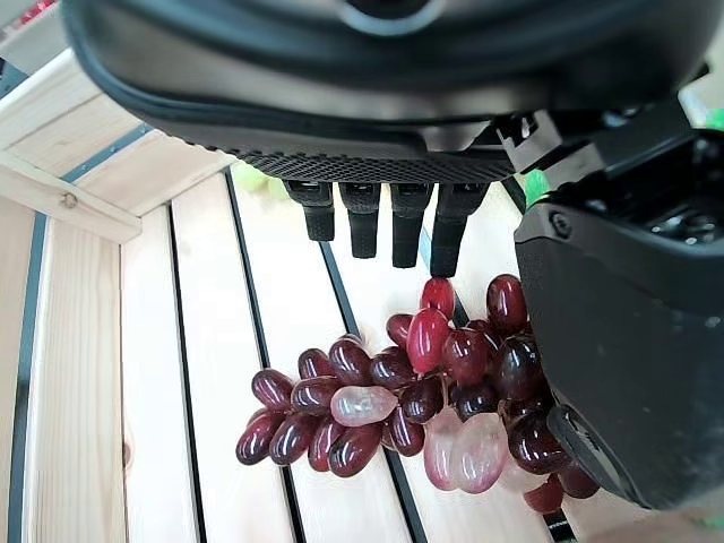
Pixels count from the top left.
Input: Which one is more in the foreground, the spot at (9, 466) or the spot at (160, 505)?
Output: the spot at (9, 466)
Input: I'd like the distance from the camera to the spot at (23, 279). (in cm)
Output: ~25.7 centimetres
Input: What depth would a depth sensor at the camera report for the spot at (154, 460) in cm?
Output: ~25.7 centimetres
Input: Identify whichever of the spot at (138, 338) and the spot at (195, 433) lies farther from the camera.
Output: the spot at (138, 338)
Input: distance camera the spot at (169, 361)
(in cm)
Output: ~28.0 centimetres
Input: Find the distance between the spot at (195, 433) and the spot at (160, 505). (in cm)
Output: ~5.2 centimetres
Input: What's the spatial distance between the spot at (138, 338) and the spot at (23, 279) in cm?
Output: ~8.8 centimetres
